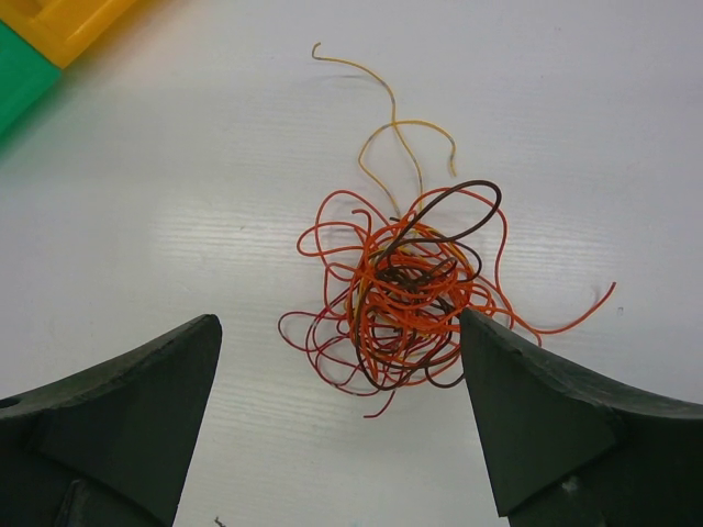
I need to move sideways to line up with the adjoining yellow bin located at (x=59, y=27), and the move is 18.2 cm to the left.
The adjoining yellow bin located at (x=59, y=27) lies ahead of the gripper tips, along the gripper axis, by 21.4 cm.
